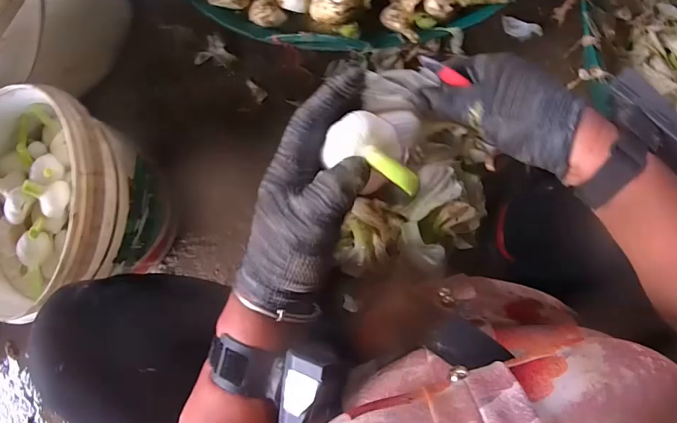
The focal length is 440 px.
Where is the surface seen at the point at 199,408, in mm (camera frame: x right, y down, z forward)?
(-103, 138, 284)

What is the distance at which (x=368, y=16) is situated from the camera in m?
0.54

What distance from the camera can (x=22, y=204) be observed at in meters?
0.46

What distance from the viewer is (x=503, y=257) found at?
61.6 cm

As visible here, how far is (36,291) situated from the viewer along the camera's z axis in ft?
1.58

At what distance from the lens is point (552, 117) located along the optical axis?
254 millimetres

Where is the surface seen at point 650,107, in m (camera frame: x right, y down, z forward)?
(0.212, -0.079, 0.245)

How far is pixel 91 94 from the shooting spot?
766mm

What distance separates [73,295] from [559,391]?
1.235 feet

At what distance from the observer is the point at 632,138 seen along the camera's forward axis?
9.58 inches

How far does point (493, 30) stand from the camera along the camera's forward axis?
72.3cm

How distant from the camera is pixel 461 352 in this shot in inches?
10.65

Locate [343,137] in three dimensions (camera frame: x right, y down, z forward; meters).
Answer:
(0.003, -0.048, 0.285)
